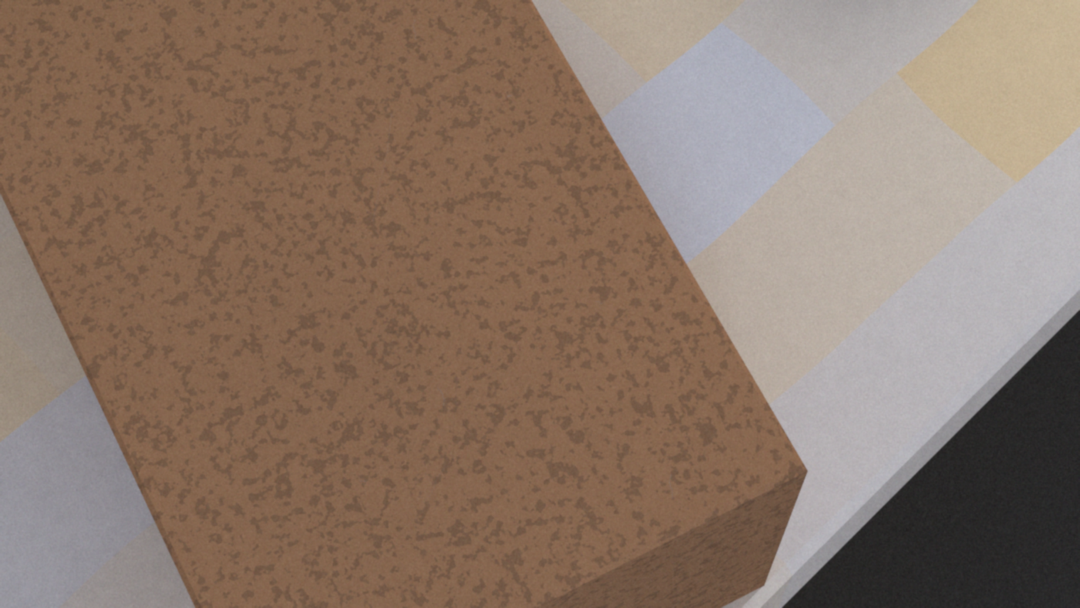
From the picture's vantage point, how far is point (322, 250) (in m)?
0.326

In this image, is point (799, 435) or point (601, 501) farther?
point (799, 435)

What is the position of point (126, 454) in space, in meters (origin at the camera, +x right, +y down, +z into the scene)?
(-0.058, 0.021, 0.315)

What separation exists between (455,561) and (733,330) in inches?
3.88

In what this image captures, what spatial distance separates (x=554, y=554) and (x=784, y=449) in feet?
0.117

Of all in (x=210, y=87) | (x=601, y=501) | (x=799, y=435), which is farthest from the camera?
(x=799, y=435)

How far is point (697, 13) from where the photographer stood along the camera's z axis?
41.4cm

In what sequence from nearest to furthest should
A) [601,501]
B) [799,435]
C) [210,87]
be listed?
1. [601,501]
2. [210,87]
3. [799,435]

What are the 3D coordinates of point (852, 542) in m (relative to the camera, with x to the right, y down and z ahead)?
(0.143, 0.109, 1.029)

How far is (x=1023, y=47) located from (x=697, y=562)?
0.134 metres

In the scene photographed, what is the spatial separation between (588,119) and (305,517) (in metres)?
0.073

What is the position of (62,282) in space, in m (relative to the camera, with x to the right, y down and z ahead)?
(-0.069, -0.003, 0.324)

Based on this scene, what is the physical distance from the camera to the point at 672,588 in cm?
33.9

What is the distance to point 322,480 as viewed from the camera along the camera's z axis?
0.313m

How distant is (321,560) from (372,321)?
0.118 feet

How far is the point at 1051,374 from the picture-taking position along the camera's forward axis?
106.0 centimetres

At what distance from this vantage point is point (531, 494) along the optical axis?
313 millimetres

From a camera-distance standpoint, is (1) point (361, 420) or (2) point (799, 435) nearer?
(1) point (361, 420)

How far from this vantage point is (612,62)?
1.346 ft

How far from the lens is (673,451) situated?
0.315 m

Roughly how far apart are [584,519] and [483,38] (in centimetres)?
7.7

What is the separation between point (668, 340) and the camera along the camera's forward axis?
0.321m
